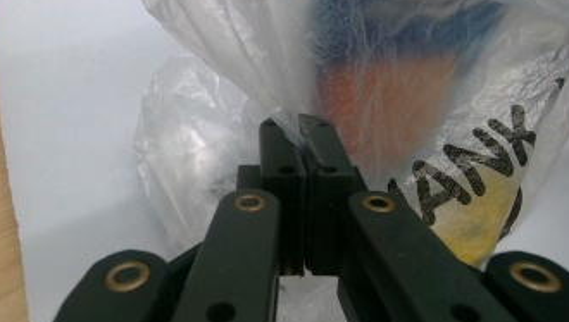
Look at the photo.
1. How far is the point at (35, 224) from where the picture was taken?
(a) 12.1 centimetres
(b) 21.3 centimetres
b
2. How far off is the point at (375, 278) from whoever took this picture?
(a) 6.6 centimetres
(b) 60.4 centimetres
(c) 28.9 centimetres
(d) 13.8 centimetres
a
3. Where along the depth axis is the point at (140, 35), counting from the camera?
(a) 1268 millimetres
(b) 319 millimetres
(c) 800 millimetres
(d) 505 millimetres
b
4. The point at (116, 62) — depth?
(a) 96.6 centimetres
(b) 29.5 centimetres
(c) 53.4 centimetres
b
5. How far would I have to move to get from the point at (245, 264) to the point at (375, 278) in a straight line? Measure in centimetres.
2.3 centimetres
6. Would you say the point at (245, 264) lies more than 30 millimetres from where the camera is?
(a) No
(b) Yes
b
